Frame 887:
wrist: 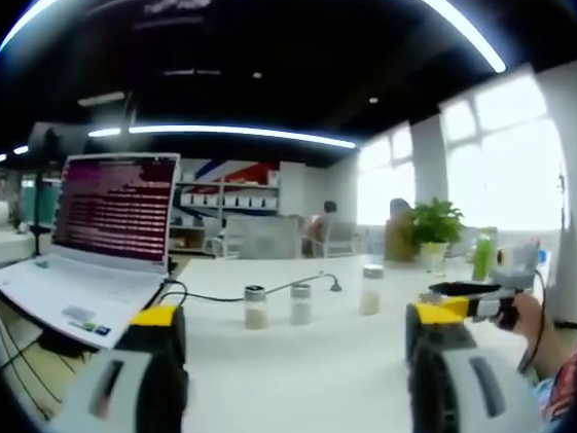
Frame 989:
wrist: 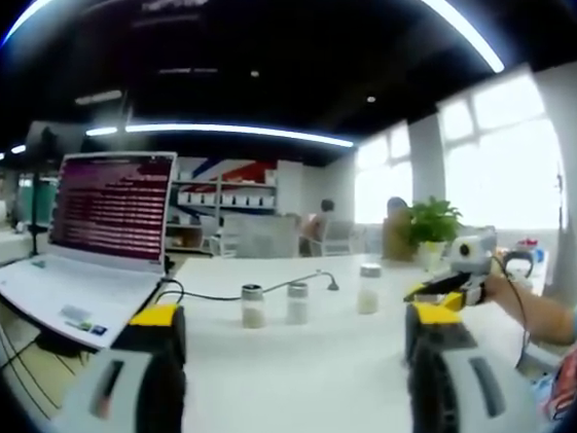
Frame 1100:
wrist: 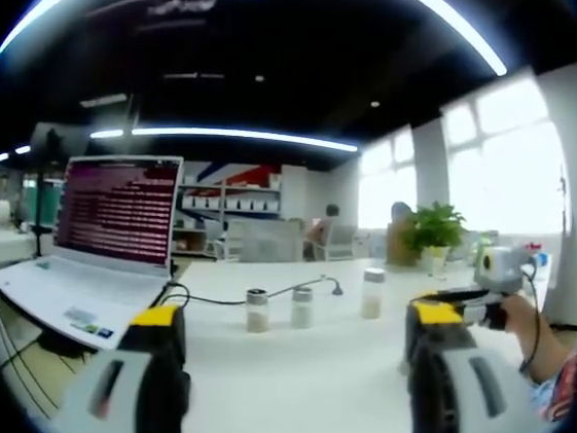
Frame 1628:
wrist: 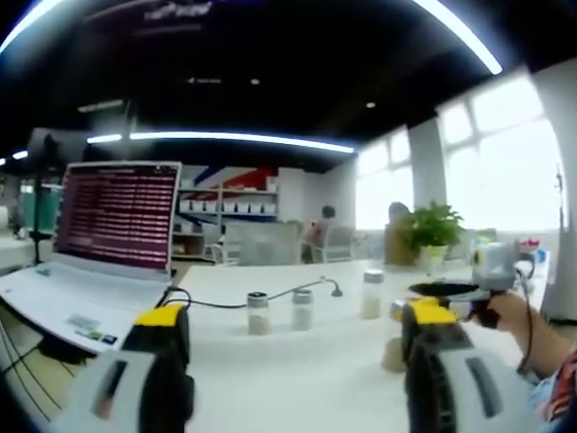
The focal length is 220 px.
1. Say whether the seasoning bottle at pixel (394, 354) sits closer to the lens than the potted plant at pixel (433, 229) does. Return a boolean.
True
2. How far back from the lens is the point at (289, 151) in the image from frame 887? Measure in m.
5.50
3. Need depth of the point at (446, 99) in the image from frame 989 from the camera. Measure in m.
2.04
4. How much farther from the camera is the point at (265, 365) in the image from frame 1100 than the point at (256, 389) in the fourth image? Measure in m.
0.06
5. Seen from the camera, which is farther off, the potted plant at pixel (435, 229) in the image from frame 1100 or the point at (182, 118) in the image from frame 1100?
point at (182, 118) in the image from frame 1100
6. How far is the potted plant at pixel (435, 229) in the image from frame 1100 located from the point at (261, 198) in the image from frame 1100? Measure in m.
4.56
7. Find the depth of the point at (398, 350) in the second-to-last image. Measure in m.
0.31
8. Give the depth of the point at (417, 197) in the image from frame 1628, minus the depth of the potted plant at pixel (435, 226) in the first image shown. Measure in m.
1.91
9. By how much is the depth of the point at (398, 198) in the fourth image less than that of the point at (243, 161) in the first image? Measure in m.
2.01
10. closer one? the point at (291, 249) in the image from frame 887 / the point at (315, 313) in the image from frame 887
point at (315, 313) in the image from frame 887
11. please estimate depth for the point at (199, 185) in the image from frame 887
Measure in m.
4.90
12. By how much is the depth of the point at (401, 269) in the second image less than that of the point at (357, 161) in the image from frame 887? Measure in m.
3.55
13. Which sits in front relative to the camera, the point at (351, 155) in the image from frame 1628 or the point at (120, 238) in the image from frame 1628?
point at (120, 238) in the image from frame 1628
